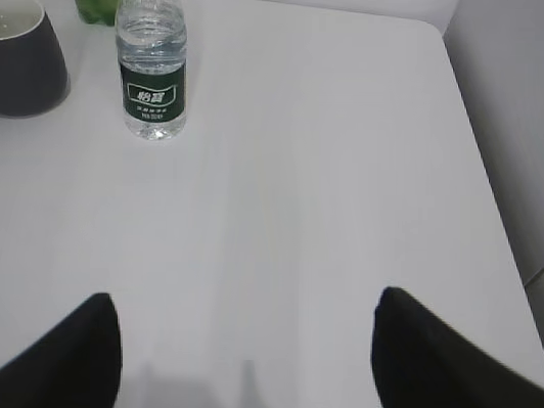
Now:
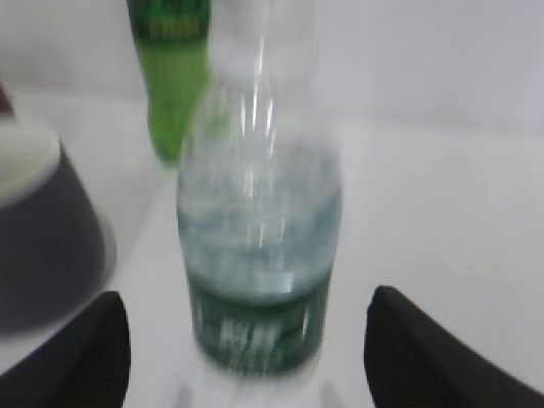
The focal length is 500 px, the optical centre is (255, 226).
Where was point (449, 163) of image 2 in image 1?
[263, 26]
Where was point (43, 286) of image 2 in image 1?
[40, 84]
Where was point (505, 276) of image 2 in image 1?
[279, 85]
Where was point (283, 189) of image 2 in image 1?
[160, 25]
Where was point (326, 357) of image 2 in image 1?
[188, 120]
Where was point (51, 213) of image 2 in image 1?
[44, 42]
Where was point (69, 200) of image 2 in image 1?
[50, 37]
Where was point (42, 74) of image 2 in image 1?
out of view
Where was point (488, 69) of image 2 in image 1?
out of view
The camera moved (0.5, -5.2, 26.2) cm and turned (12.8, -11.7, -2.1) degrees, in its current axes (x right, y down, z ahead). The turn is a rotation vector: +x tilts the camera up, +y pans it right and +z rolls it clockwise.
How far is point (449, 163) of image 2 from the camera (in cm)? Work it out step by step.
Same point in image 1: (263, 26)
Lens distortion: small
Corrected for the turn = (263, 26) rotated by (-12.8, 11.7, 2.1) degrees = (369, 146)
Disparity in x = 369 - 449 = -80 px
Pixels from centre = 369 - 255 = 114 px
Depth = (focal length · move right - pixels from centre · move ahead) / disparity = (500 · 0.5 - 114 · 26.2) / (-80) = (250 - 2986.8) / (-80) = -2736.8 / (-80) = 34.2 cm
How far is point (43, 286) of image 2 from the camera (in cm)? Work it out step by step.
Same point in image 1: (40, 84)
Lens distortion: small
Corrected for the turn = (40, 84) rotated by (-12.8, 11.7, 2.1) degrees = (161, 199)
Disparity in x = 161 - 43 = 118 px
Pixels from centre = 161 - 255 = -94 px
Depth = (focal length · move right - pixels from centre · move ahead) / disparity = (500 · 0.5 - (-94) · 26.2) / 118 = (250 - (-2462.8)) / 118 = 2712.8 / 118 = 23.0 cm
